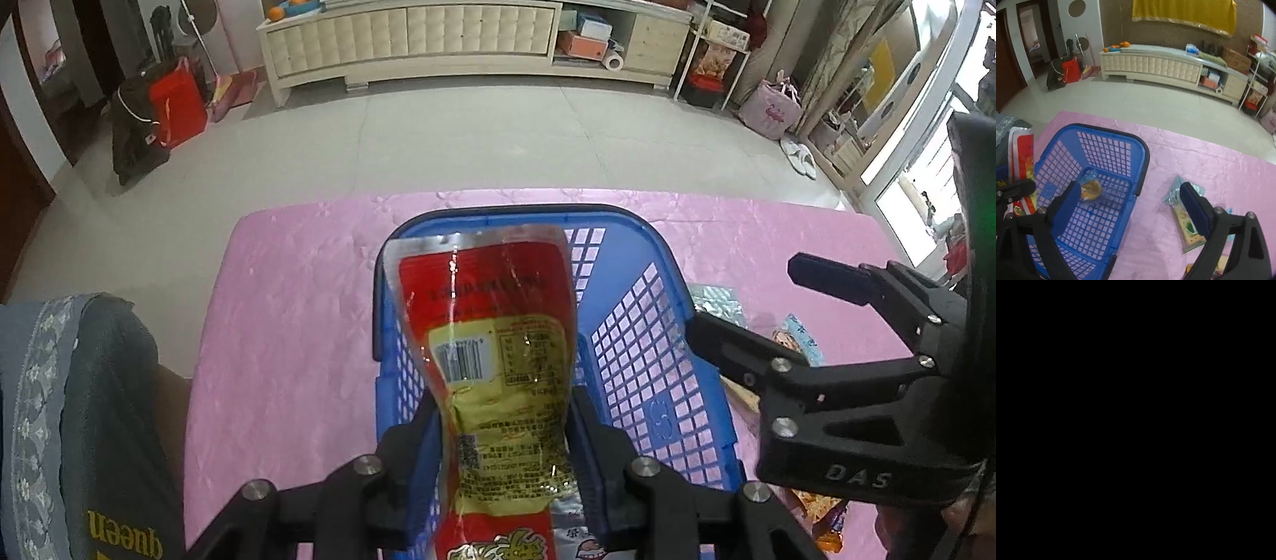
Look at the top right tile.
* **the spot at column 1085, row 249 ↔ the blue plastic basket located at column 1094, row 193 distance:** 13.1 cm
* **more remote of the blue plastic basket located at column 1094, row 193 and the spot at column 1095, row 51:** The spot at column 1095, row 51
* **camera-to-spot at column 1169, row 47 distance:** 128.3 cm
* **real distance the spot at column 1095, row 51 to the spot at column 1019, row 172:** 197.5 cm
